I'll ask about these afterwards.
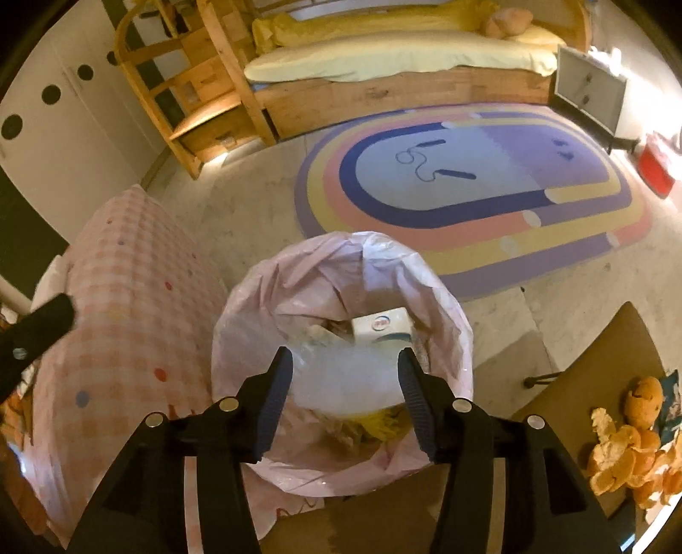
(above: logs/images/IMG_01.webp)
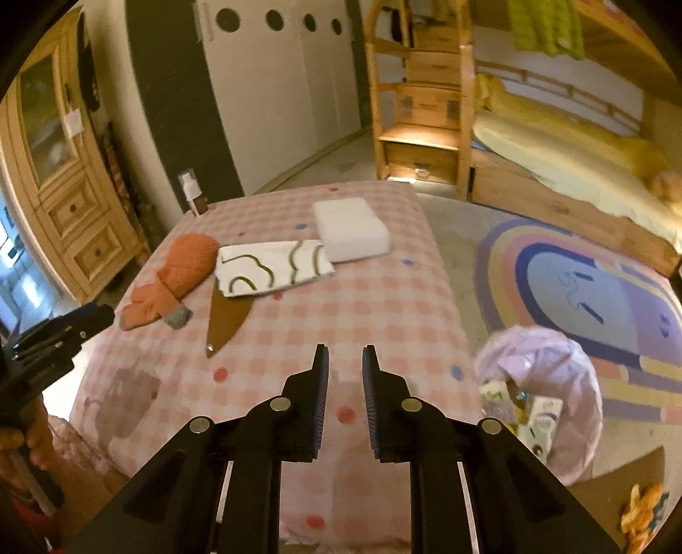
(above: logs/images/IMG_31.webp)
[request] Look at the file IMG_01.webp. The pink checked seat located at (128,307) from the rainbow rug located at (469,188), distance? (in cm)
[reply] roughly 79.4 centimetres
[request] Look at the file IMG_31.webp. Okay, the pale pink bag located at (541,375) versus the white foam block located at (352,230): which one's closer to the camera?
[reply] the white foam block
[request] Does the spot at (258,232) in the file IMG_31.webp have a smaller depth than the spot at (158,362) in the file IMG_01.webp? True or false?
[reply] false
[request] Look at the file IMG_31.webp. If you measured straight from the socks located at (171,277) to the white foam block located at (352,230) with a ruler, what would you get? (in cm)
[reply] roughly 22.2 centimetres
